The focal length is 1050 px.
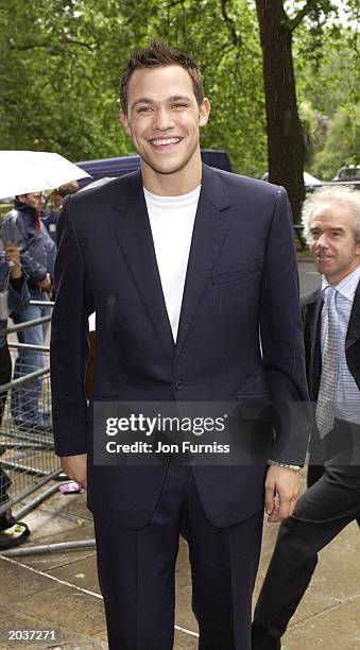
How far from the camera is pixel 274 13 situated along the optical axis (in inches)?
679

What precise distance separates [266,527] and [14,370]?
1980 millimetres

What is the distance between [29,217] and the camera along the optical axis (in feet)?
28.2

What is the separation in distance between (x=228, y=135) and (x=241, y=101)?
2201mm

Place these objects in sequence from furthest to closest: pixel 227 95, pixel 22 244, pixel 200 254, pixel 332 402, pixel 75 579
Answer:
pixel 227 95
pixel 22 244
pixel 75 579
pixel 332 402
pixel 200 254

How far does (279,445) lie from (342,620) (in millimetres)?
1895

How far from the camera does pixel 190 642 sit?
14.4 feet

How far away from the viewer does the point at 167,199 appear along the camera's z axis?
2.99 metres

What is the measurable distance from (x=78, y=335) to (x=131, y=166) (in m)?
13.6

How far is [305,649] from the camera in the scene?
4.36m

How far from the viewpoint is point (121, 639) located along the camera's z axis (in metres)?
2.97

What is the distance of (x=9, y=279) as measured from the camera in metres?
6.72

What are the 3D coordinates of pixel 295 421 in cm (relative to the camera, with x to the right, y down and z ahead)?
(33, 27, 298)

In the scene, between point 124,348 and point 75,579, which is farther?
point 75,579

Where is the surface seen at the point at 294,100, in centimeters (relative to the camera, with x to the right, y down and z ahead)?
(189, -370, 1736)

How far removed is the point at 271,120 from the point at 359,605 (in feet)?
43.7

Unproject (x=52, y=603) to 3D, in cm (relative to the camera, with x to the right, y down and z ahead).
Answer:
(-59, 128, 486)

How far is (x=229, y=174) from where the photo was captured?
10.1 ft

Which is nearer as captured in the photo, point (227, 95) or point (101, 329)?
point (101, 329)

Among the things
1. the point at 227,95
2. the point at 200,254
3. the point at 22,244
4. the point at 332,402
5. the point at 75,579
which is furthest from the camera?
the point at 227,95

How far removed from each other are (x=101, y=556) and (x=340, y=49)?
20.9 metres

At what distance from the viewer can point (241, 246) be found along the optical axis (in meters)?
2.93

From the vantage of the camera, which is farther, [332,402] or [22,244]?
[22,244]
